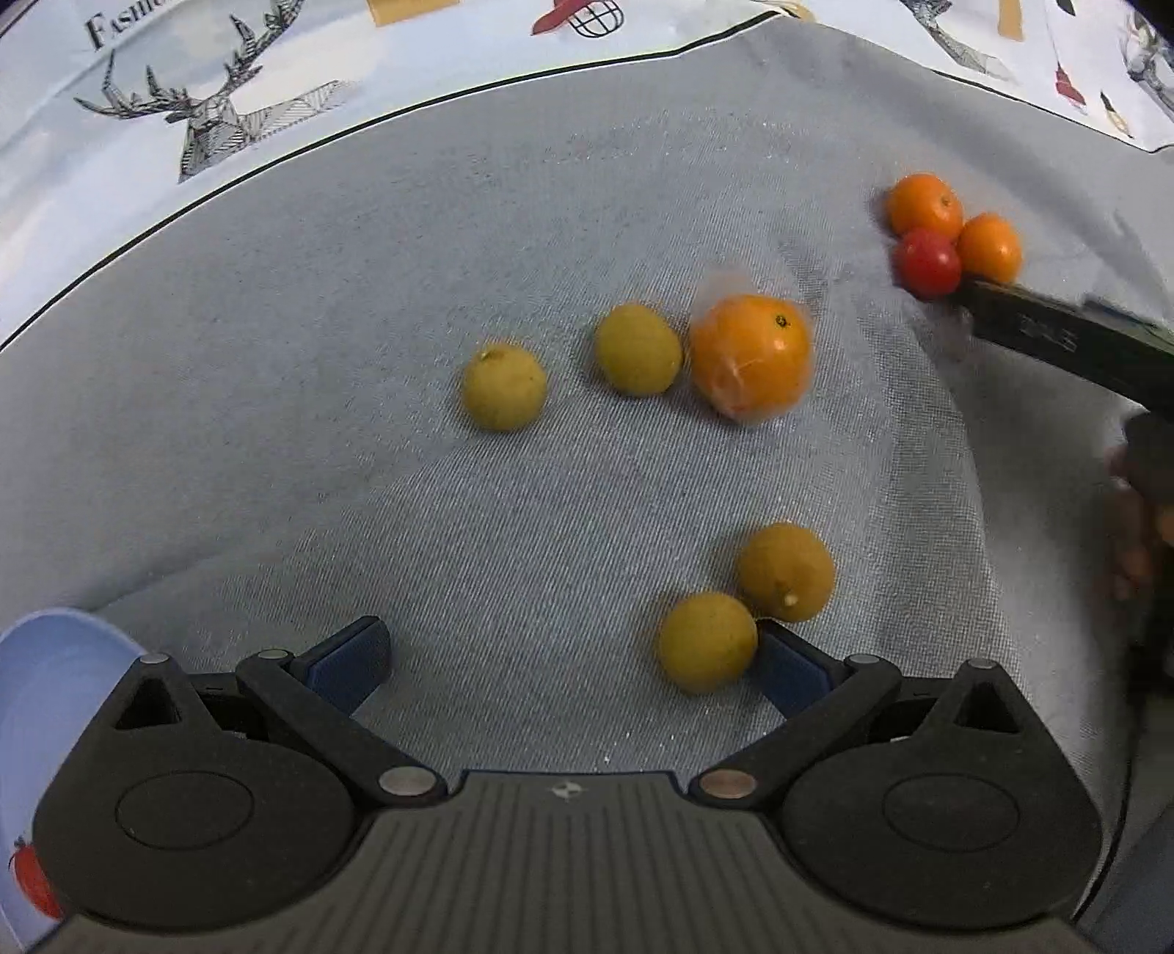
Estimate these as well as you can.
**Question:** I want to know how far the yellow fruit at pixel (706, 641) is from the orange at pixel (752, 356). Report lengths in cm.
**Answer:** 7.5 centimeters

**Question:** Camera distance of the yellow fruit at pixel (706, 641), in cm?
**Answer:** 12.7 centimeters

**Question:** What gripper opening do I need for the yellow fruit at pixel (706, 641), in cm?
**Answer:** 2.6 centimeters

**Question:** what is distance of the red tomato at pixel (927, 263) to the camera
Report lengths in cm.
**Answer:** 17.4 centimeters

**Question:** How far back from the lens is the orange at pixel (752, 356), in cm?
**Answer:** 13.8 centimeters

